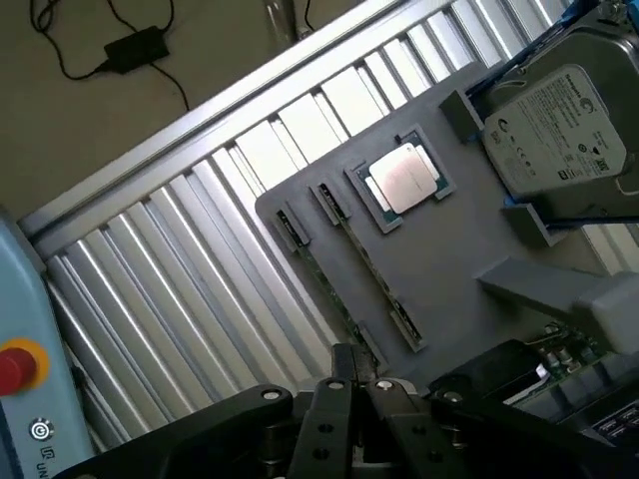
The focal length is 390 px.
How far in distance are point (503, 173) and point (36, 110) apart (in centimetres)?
134.6

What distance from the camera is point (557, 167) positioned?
0.231m

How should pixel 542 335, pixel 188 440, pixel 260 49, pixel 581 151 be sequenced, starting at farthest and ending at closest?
pixel 260 49 → pixel 542 335 → pixel 581 151 → pixel 188 440

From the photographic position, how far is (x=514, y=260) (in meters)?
0.294

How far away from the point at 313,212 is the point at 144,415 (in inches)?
8.51

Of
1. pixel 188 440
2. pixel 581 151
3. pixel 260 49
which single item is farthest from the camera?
pixel 260 49

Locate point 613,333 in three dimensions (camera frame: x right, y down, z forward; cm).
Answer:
(12.8, 3.9, 16.9)

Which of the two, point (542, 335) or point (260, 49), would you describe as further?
point (260, 49)

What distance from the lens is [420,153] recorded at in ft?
0.948

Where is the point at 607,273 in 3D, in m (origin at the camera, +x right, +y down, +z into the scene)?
(0.232, 0.024, 0.312)

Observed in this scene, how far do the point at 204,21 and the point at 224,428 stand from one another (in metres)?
1.284

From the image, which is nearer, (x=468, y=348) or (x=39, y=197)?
(x=468, y=348)

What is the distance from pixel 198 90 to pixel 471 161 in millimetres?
1030

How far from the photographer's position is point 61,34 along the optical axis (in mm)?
1141

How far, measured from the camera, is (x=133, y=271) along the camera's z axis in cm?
31.6

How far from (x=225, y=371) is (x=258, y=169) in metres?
0.165

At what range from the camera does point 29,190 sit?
1.162 meters

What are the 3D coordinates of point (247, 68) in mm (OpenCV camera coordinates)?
(-206, -508, 1128)

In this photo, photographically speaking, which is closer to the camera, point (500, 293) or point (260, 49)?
point (500, 293)

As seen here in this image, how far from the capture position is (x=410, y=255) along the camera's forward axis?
0.304m

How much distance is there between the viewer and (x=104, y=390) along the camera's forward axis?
318mm

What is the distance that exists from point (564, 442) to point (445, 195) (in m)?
0.230

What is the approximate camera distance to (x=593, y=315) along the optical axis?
172 millimetres
